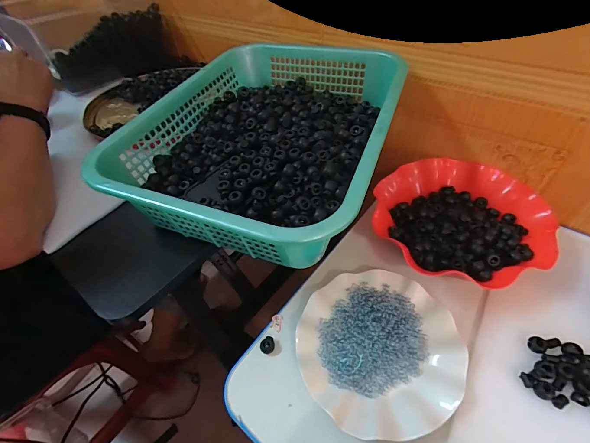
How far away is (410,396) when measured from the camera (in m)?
0.329

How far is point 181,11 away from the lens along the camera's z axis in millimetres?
695

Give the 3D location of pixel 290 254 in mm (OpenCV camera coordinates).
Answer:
(-4, 34, 317)

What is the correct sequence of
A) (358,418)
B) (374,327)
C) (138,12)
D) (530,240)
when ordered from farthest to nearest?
1. (138,12)
2. (530,240)
3. (374,327)
4. (358,418)

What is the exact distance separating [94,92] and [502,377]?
0.842m

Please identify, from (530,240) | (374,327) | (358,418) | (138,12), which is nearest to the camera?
(358,418)

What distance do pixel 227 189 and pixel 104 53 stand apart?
55.3 centimetres

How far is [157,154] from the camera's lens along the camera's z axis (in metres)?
0.409

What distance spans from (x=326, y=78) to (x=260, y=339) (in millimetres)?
423

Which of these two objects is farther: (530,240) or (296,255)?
(530,240)

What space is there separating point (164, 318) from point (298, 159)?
0.712m

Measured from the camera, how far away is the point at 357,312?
385 millimetres

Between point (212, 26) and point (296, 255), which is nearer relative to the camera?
point (296, 255)

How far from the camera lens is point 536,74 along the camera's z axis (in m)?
0.385

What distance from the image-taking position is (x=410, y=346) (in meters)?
0.356

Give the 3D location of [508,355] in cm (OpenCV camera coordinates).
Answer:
(23.9, 15.0, 34.6)

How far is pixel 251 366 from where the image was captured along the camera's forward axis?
0.370m

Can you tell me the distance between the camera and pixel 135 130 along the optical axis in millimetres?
378

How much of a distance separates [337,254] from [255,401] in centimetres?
22.6

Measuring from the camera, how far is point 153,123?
1.313ft

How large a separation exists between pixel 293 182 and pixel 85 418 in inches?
43.04

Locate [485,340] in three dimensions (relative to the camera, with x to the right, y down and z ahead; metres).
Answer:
(0.223, 0.140, 0.363)
